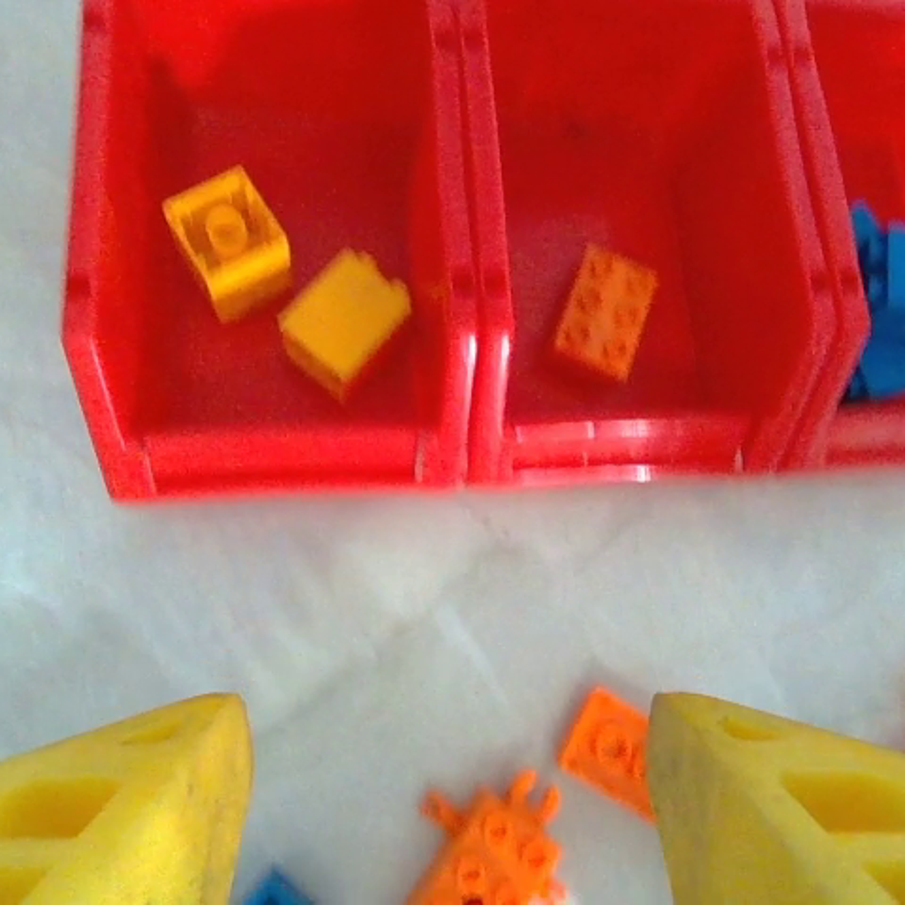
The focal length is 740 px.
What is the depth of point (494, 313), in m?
0.23
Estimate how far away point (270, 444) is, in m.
0.24
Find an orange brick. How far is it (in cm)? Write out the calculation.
Location: (613, 291)
Opposite edges: (570, 299), (642, 326)
Apparent span = sqrt((642 - 570)^2 + (326 - 299)^2) = 77 px
Actual span ≈ 3.1 cm
Depth = focal length * actual span / apparent span = 740 * 3.1 / 77 = 29.8 cm
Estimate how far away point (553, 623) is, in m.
0.29
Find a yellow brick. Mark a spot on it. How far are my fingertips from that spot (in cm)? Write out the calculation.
Where the fingertips would meet: pixel (448, 735), depth ≈ 9.3 cm
Yellow brick: pixel (229, 234), depth ≈ 26.4 cm
Ahead = object depth - fingertip depth = 26.4 - 9.3 = 17.1 cm
Right of the fingertips ≈ -7.7 cm
Down from the fingertips ≈ -11.4 cm
Total distance = sqrt(ahead^2 + right^2 + down^2) = sqrt(17.1^2 + (-7.7)^2 + (-11.4)^2) = 21.9 cm
